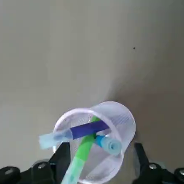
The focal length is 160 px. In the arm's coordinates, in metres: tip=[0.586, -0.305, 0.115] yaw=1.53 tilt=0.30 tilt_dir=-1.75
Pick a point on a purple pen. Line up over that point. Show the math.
Purple pen: at (86, 129)
Spot straight below the gripper: (107, 143)
Gap right in the image ≈ -0.039 m
Gap up in the image ≈ 0.003 m
Image right, in the arm's axes = (cos(yaw), sin(yaw)) = (cos(1.53), sin(1.53)) = (0.041, 0.999)
Image up, in the arm's axes = (-sin(yaw), cos(yaw)) = (-0.999, 0.041)
Move = gap right · image right + gap up · image up = -0.039 · (0.041, 0.999) + 0.003 · (-0.999, 0.041) = (-0.005, -0.039) m
New position = tip + move = (0.586, -0.305) + (-0.005, -0.039) = (0.581, -0.344) m
Length of the move = √((-0.005)² + (-0.039)²) = 0.039 m
Lined up to begin with (within 0.02 m)? 0.039 ≥ 0.02, so no
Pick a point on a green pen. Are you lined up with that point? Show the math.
Green pen: at (81, 155)
Spot straight below the gripper: (107, 143)
Gap right in the image ≈ -0.039 m
Gap up in the image ≈ -0.025 m
Image right, in the arm's axes = (cos(yaw), sin(yaw)) = (cos(1.53), sin(1.53)) = (0.041, 0.999)
Image up, in the arm's axes = (-sin(yaw), cos(yaw)) = (-0.999, 0.041)
Move = gap right · image right + gap up · image up = -0.039 · (0.041, 0.999) + (-0.025) · (-0.999, 0.041) = (0.023, -0.040) m
New position = tip + move = (0.586, -0.305) + (0.023, -0.040) = (0.609, -0.345) m
Length of the move = √(0.023² + (-0.040)²) = 0.046 m
Lined up (within 0.02 m)? 0.046 ≥ 0.02, so no
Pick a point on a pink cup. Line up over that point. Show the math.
Pink cup: at (102, 164)
Spot straight below the gripper: (107, 143)
Gap right in the image ≈ -0.017 m
Gap up in the image ≈ -0.041 m
Image right, in the arm's axes = (cos(yaw), sin(yaw)) = (cos(1.53), sin(1.53)) = (0.041, 0.999)
Image up, in the arm's axes = (-sin(yaw), cos(yaw)) = (-0.999, 0.041)
Move = gap right · image right + gap up · image up = -0.017 · (0.041, 0.999) + (-0.041) · (-0.999, 0.041) = (0.040, -0.019) m
New position = tip + move = (0.586, -0.305) + (0.040, -0.019) = (0.626, -0.324) m
Length of the move = √(0.040² + (-0.019)²) = 0.044 m
Lined up to begin with (within 0.02 m)? 0.044 ≥ 0.02, so no
